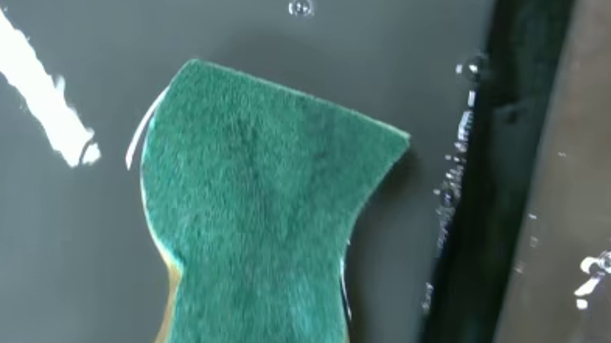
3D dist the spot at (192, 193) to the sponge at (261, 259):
2.6 centimeters
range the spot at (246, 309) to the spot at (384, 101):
8.1 centimeters
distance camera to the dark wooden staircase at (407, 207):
no dark wooden staircase visible
